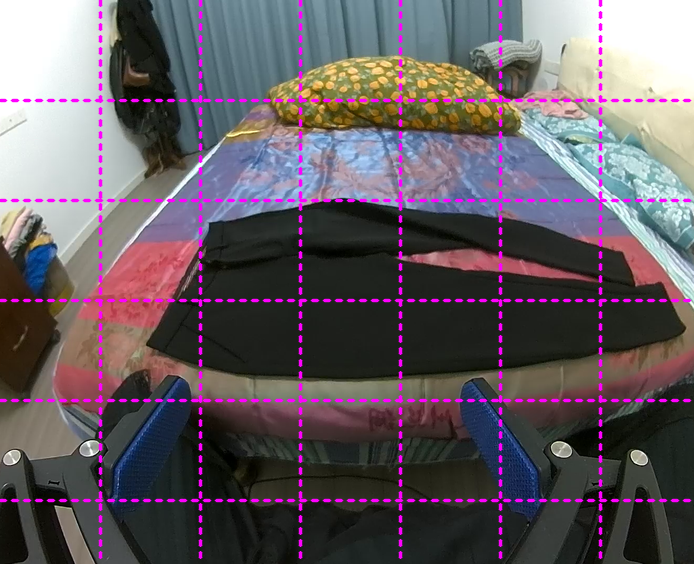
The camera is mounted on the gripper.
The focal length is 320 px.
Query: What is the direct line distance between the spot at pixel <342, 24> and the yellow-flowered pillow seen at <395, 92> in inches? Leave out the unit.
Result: 60.2
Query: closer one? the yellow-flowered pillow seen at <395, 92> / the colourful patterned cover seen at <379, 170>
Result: colourful patterned cover
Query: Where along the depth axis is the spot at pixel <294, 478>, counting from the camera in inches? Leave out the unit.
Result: 25.5
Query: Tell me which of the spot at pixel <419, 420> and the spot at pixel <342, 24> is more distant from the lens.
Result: spot at pixel <342, 24>
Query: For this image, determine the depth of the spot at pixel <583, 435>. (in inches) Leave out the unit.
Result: 17.5
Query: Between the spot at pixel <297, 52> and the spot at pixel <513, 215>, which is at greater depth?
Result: spot at pixel <297, 52>
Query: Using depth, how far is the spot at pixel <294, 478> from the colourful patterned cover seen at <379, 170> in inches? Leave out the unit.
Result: 31.7
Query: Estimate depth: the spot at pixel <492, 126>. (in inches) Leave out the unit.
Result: 40.9
